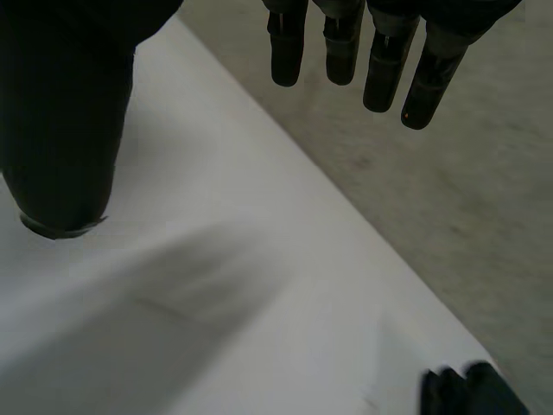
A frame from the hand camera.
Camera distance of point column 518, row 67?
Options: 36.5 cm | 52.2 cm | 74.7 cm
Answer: 52.2 cm
